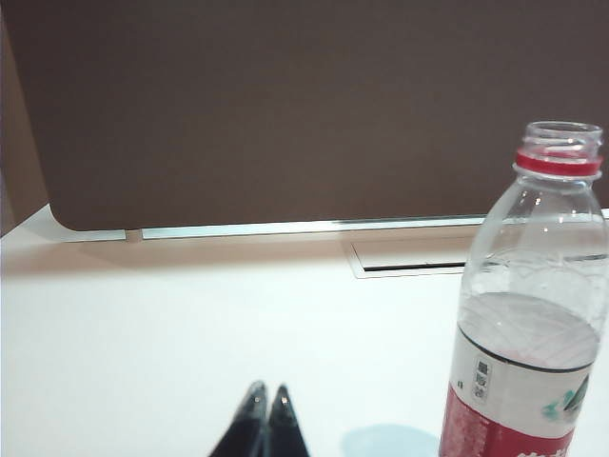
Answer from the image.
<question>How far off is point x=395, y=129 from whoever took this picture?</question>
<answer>Around 59.2 centimetres.</answer>
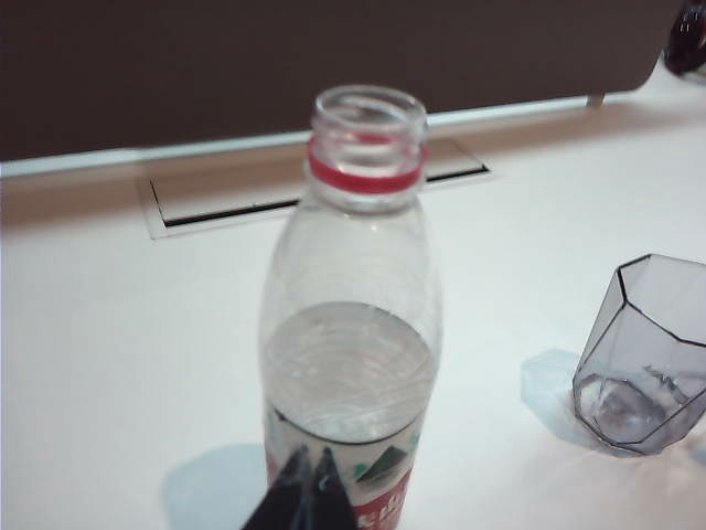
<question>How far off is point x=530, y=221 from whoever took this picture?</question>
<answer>Around 52.2 centimetres.</answer>
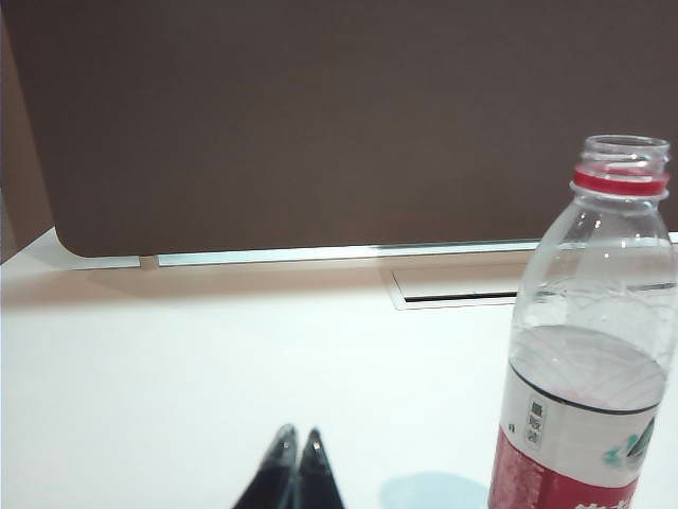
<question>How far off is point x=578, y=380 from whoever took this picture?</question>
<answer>Around 19.0 centimetres.</answer>
